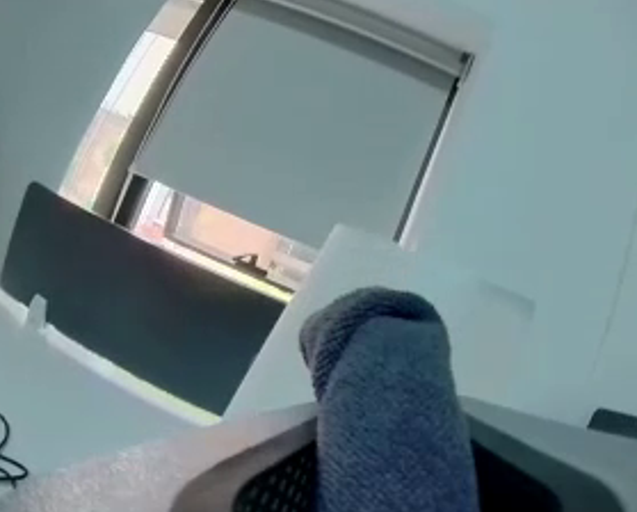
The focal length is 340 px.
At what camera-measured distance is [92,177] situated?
36.57 inches

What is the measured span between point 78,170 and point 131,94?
0.837 ft

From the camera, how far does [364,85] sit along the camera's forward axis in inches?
33.18

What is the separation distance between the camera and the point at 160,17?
2.938 ft

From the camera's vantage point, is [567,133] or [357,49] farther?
[357,49]

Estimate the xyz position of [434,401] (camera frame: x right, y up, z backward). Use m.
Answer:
(0.025, -0.033, -0.071)

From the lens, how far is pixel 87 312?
63.3cm

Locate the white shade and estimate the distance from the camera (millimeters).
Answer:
(313,124), 856 millimeters

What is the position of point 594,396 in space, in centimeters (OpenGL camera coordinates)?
(66.8, -37.5, -66.0)

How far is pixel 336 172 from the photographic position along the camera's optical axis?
2.784 ft

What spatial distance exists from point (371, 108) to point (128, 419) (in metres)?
0.87

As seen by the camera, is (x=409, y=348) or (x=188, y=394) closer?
(x=409, y=348)

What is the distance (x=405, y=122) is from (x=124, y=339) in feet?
2.61

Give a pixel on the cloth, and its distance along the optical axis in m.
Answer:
(386, 472), 0.064 m

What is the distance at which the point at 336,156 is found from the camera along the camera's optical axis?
849mm

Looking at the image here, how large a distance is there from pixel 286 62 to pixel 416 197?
1.674ft

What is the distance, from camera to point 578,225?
655mm

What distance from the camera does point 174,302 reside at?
61.7cm

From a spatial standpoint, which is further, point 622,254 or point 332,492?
point 622,254
